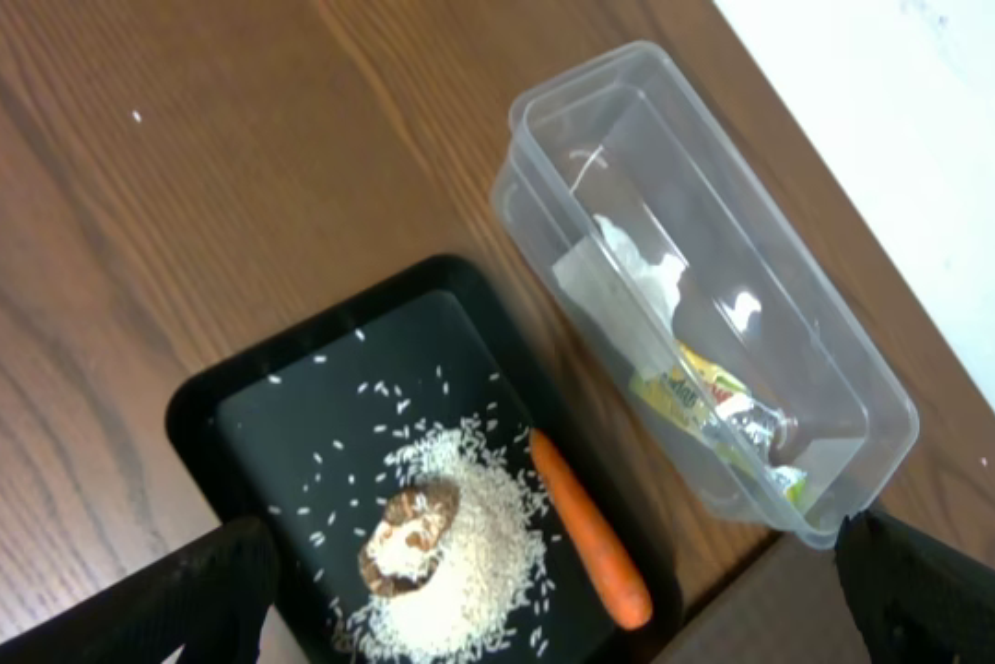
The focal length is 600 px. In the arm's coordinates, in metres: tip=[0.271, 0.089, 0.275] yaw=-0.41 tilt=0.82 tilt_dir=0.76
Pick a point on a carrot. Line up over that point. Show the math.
Carrot: at (614, 574)
Spot straight below the gripper: (364, 515)
Error right in the image ≈ 0.148 m
Error up in the image ≈ -0.033 m
Image right, in the arm's axes = (cos(yaw), sin(yaw)) = (cos(-0.41), sin(-0.41)) = (0.917, -0.399)
Image up, in the arm's axes = (-sin(yaw), cos(yaw)) = (0.399, 0.917)
Move = error right × image right + error up × image up = 0.148 × (0.917, -0.399) + (-0.033) × (0.399, 0.917) = (0.123, -0.089) m
Goal = tip + move = (0.271, 0.089) + (0.123, -0.089) = (0.394, 0.000) m
Distance to move = √(0.123² + (-0.089)²) = 0.152 m
Lined up to begin with (within 0.02 m)? 0.152 ≥ 0.02, so no
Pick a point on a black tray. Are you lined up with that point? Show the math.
Black tray: at (249, 423)
Spot straight below the gripper: (364, 515)
Error right in the image ≈ -0.067 m
Error up in the image ≈ 0.049 m
Image right, in the arm's axes = (cos(yaw), sin(yaw)) = (cos(-0.41), sin(-0.41)) = (0.917, -0.399)
Image up, in the arm's axes = (-sin(yaw), cos(yaw)) = (0.399, 0.917)
Move = error right × image right + error up × image up = -0.067 × (0.917, -0.399) + 0.049 × (0.399, 0.917) = (-0.042, 0.072) m
Goal = tip + move = (0.271, 0.089) + (-0.042, 0.072) = (0.229, 0.161) m
Distance to move = √((-0.042)² + 0.072²) = 0.083 m
Lined up (within 0.02 m)? 0.083 ≥ 0.02, so no
